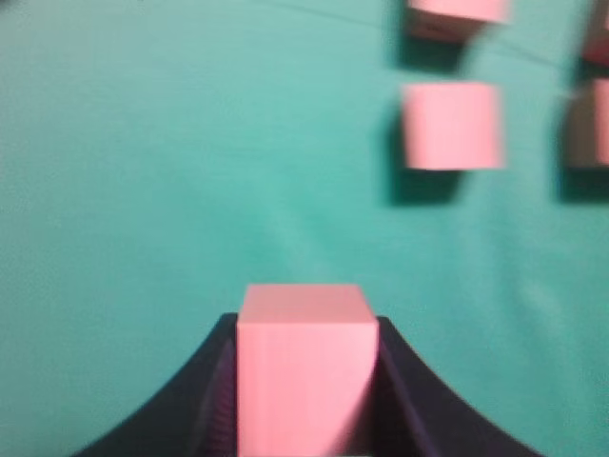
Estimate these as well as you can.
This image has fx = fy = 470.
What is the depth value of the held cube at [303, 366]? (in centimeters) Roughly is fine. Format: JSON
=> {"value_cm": 10}
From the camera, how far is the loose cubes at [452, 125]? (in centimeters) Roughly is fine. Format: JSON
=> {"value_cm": 19}
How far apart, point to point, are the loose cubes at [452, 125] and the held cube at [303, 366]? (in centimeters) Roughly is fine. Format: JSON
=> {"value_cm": 12}
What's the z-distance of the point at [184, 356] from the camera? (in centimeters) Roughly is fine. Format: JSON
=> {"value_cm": 22}
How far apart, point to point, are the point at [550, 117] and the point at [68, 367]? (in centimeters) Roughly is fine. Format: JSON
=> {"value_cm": 25}
